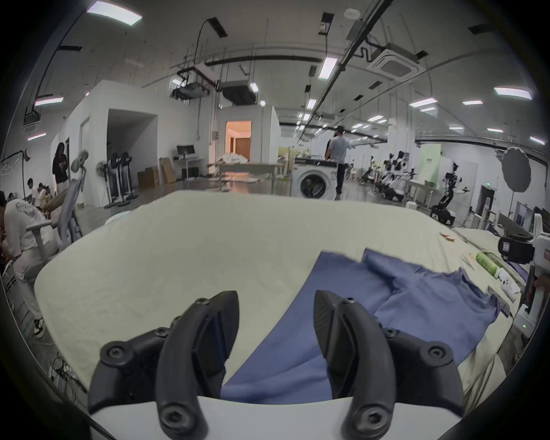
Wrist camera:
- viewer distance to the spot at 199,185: 448 centimeters
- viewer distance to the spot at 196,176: 558 centimeters
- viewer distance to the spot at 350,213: 82 centimeters
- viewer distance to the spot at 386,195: 416 centimeters
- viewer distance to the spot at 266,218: 70 centimeters
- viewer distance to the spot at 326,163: 198 centimeters
